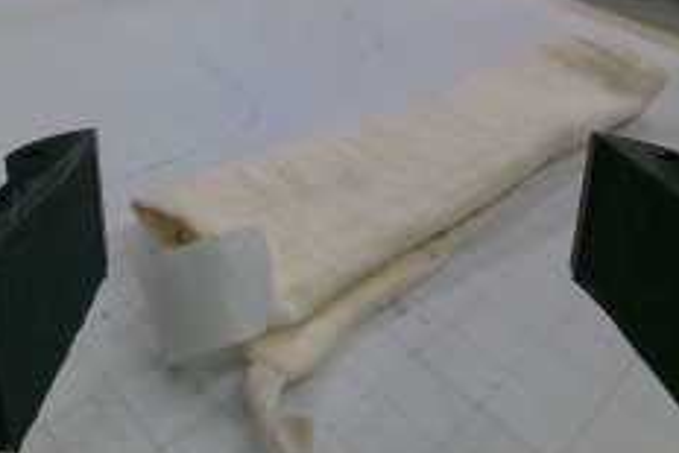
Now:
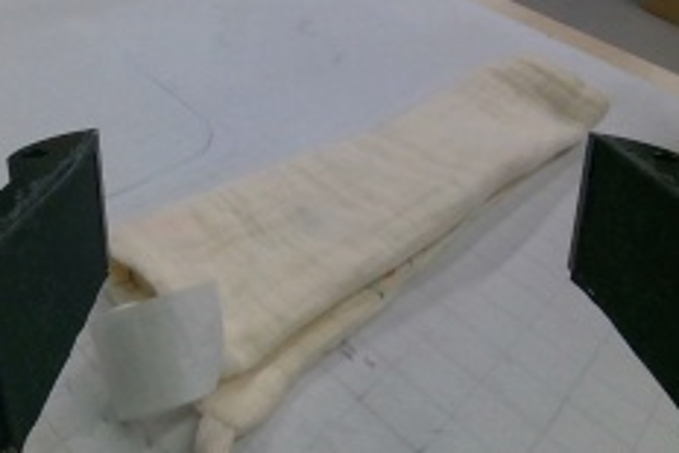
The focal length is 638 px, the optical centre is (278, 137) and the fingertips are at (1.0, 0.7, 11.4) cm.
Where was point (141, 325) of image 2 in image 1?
[189, 267]
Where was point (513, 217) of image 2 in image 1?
[569, 187]
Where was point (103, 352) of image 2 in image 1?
[151, 298]
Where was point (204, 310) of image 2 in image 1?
[251, 252]
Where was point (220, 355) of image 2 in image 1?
[269, 300]
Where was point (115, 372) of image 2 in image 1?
[163, 318]
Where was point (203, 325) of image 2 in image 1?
[251, 267]
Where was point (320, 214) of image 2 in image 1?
[367, 177]
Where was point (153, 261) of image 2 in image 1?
[200, 213]
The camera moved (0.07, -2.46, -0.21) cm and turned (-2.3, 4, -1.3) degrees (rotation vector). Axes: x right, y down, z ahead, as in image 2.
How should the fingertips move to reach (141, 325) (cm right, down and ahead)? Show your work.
In image 1: (189, 267)
Lens distortion: small
With the camera's turn undone = (189, 267) rotated by (2.3, -4, 1.3) degrees = (141, 239)
Parallax in y = 239 - 325 = -86 px
Pixels from centre = 239 - 137 = 102 px
Depth = (focal length * move down - pixels from centre * move ahead) / parallax = (638 * (-2.46) - 102 * (-0.21)) / (-86) = (-1569.48 - (-21.42)) / (-86) = -1548.06 / (-86) = 18.0 cm
Right of the camera = (x - centre x) * depth / focal length = (141 - 278) * 18.0 / 638 = -3.9 cm
Down from the camera = (y - centre y) * depth / focal length = (325 - 137) * 18.0 / 638 = 5.3 cm
From the fingertips = (right, down, depth) - fingertips = (-3.9, 5.3, 18.0) - (1.0, 0.7, 11.4) = (-4.9, 4.6, 6.6) cm
Between the fingers? no
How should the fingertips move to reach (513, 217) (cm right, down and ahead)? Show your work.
In image 1: (569, 187)
Lens distortion: small
With the camera's turn undone = (569, 187) rotated by (2.3, -4, 1.3) degrees = (515, 166)
Parallax in y = 166 - 217 = -51 px
Pixels from centre = 166 - 137 = 29 px
Depth = (focal length * move down - pixels from centre * move ahead) / parallax = (638 * (-2.46) - 29 * (-0.21)) / (-51) = (-1569.48 - (-6.09)) / (-51) = -1563.39 / (-51) = 30.7 cm
Right of the camera = (x - centre x) * depth / focal length = (513 - 278) * 30.7 / 638 = 11.3 cm
Down from the camera = (y - centre y) * depth / focal length = (217 - 137) * 30.7 / 638 = 3.8 cm
From the fingertips = (right, down, depth) - fingertips = (11.3, 3.8, 30.7) - (1.0, 0.7, 11.4) = (10.3, 3.1, 19.3) cm
Between the fingers? no
